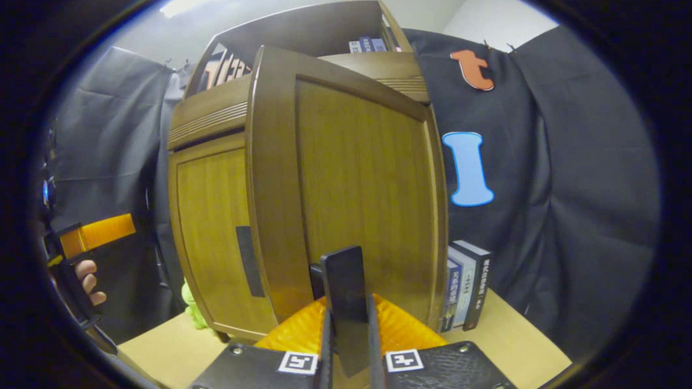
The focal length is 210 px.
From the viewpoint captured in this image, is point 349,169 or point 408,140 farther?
point 408,140

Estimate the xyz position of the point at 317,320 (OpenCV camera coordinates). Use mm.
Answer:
(-17, 79, 96)

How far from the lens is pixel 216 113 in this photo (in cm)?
28.4

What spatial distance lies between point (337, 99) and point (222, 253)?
0.327m

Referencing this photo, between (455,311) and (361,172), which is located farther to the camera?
(455,311)

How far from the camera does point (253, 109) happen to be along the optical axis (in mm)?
118

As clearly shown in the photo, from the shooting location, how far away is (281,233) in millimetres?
132

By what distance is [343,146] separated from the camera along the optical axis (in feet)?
0.561

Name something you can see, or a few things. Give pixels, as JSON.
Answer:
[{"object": "bench", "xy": [519, 354]}]

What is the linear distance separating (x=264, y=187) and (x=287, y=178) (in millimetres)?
18

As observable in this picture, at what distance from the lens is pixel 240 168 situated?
29.3 cm

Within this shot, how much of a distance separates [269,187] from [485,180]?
0.740 metres

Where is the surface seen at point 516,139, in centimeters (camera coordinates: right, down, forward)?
(67.9, -26.9, 60.3)

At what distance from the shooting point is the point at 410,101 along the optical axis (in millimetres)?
238

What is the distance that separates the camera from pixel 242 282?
303 mm

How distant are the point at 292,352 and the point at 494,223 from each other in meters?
0.794

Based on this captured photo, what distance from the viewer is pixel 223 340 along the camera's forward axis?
35.6 cm

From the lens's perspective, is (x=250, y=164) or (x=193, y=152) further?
(x=193, y=152)
